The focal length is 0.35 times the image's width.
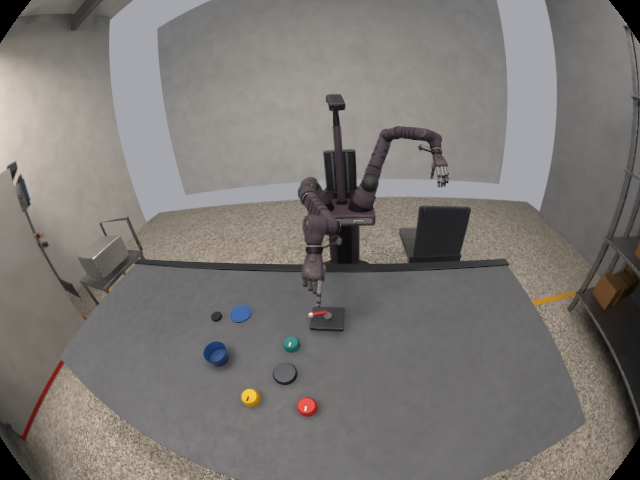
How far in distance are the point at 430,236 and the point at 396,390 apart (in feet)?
3.865

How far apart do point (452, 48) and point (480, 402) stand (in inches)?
231.28

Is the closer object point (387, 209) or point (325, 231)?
point (325, 231)

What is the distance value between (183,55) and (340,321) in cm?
671.6

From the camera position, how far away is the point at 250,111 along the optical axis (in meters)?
4.458

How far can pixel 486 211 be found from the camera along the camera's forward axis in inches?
129.16

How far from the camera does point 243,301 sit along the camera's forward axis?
105.6cm

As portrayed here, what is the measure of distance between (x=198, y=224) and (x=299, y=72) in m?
3.773

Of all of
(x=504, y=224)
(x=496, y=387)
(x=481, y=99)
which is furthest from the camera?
(x=481, y=99)

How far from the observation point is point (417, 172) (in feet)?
15.743

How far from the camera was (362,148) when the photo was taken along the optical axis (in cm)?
469.3

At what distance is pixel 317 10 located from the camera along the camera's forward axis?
9.940 ft

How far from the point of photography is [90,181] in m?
2.577

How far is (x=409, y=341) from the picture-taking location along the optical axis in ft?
2.560

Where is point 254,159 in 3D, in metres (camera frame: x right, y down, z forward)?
(-1.587, -1.950, 5.094)

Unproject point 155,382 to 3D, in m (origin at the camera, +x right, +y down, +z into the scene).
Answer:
(-0.692, 0.599, 0.639)

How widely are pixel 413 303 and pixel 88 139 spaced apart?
5.445 m

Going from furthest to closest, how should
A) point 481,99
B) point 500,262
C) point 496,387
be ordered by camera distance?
point 481,99 > point 500,262 > point 496,387

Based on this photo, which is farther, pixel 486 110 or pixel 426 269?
pixel 486 110

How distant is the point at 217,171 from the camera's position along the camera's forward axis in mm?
5343

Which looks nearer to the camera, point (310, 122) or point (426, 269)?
point (426, 269)

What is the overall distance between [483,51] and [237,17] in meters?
5.678

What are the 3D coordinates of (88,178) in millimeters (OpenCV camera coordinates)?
(-4325, -1149, 2518)
